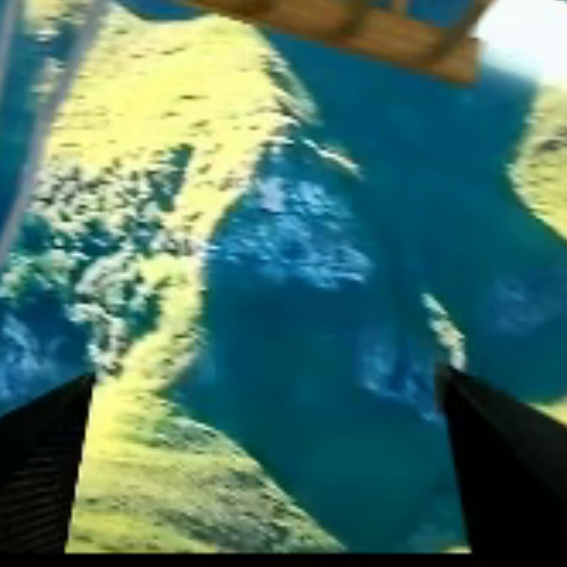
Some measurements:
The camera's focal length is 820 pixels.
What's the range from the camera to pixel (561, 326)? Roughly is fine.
Close to 27 cm.
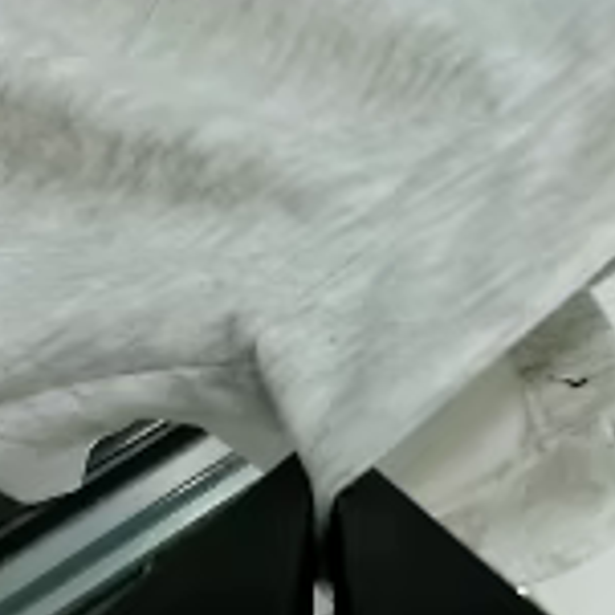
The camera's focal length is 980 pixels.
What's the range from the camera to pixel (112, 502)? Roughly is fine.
Close to 43 cm.
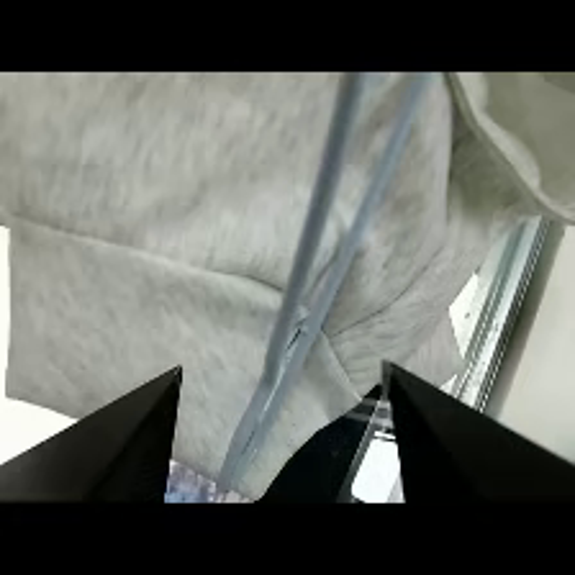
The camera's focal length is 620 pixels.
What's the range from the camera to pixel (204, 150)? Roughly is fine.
Close to 21 cm.
